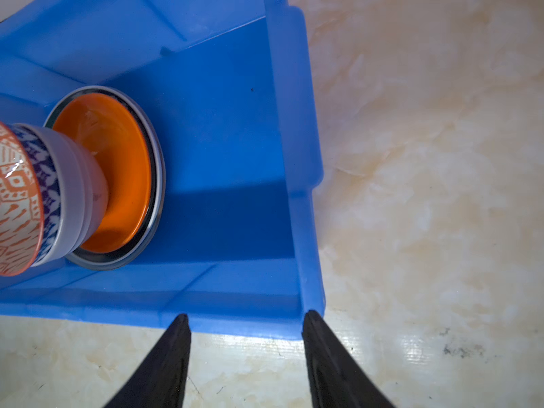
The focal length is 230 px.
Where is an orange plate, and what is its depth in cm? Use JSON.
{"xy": [95, 121], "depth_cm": 24.3}
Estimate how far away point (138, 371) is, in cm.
6.6
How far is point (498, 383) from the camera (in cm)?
17.5
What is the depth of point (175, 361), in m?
0.077
